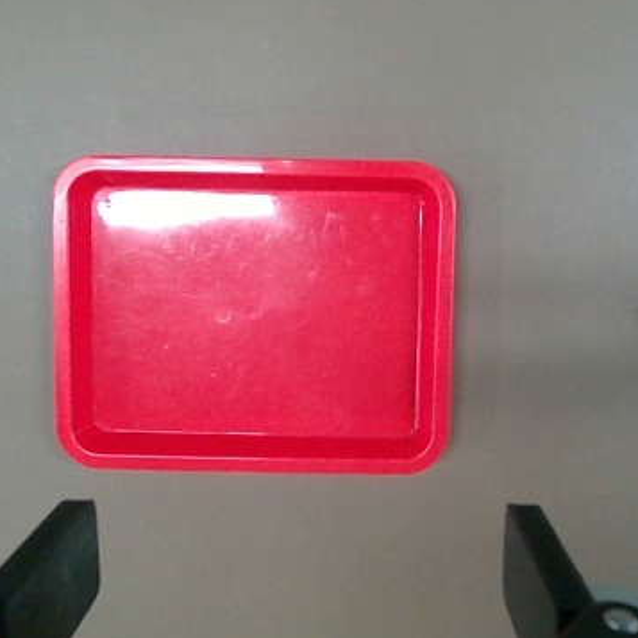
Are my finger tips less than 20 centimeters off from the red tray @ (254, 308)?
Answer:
no
